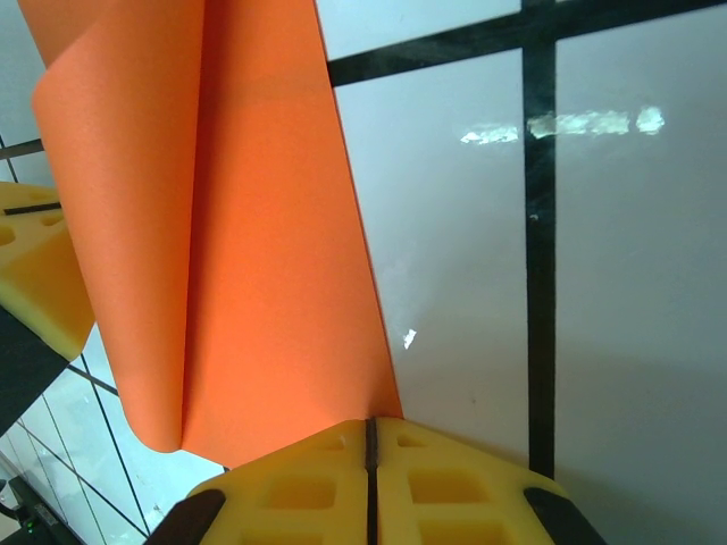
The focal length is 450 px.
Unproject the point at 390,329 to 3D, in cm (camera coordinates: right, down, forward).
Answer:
(0.5, 1.0, 8.2)

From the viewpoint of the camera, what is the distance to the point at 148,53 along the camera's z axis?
0.231 feet

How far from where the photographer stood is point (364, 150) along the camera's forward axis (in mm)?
72

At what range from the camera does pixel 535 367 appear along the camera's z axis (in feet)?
0.218

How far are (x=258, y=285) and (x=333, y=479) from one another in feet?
0.152

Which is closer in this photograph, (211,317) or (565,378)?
(565,378)

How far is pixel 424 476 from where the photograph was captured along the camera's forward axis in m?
0.069

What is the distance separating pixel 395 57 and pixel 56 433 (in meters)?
0.336

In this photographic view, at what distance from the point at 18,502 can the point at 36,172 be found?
1.463 feet

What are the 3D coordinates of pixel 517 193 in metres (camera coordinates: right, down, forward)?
(0.021, -0.011, 0.059)

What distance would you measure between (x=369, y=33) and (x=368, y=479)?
67 millimetres

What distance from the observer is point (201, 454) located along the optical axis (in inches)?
5.95

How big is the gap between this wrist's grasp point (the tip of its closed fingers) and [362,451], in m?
0.020

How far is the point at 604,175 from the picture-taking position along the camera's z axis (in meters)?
0.053

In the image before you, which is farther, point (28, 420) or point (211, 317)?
point (28, 420)

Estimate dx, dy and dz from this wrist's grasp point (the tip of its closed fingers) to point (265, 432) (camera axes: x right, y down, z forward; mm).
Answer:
(-28, 7, 27)

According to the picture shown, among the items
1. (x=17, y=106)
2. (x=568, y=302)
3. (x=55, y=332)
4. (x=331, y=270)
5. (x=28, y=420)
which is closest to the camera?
(x=568, y=302)

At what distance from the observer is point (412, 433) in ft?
0.265

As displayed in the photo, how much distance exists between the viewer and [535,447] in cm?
7.1

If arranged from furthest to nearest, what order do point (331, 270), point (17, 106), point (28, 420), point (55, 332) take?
point (28, 420), point (17, 106), point (55, 332), point (331, 270)

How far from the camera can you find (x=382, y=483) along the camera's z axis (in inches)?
2.56

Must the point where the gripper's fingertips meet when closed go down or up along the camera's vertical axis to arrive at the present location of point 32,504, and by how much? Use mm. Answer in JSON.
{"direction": "down", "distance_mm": 188}

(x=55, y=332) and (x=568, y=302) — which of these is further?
(x=55, y=332)

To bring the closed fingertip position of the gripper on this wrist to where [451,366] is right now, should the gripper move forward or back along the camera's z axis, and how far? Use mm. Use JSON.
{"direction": "back", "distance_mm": 17}

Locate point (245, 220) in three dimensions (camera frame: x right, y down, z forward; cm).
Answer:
(-2.5, -1.2, 9.4)

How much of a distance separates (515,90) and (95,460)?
288 mm
